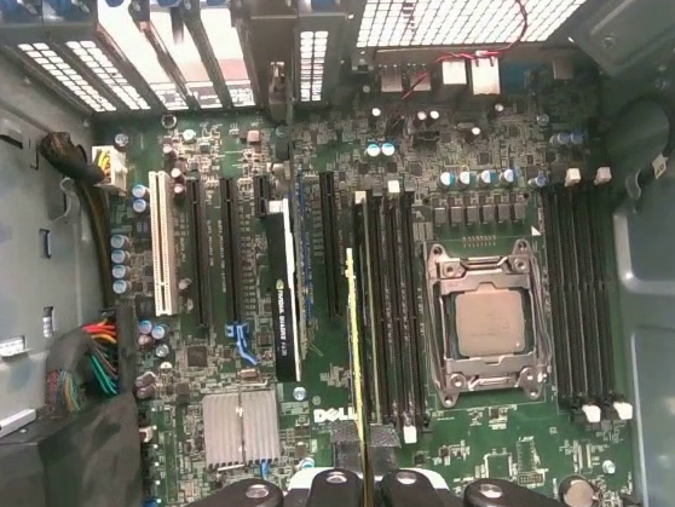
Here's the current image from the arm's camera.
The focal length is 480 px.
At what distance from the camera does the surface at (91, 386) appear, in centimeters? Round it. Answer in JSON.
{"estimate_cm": 25}
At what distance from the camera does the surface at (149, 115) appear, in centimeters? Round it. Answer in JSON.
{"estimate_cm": 30}
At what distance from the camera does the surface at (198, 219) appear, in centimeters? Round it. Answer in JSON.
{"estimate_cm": 29}
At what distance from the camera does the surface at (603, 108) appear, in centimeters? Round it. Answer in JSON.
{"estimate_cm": 32}
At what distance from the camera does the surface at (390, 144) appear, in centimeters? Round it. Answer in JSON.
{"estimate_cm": 30}
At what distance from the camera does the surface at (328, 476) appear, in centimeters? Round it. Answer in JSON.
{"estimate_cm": 12}
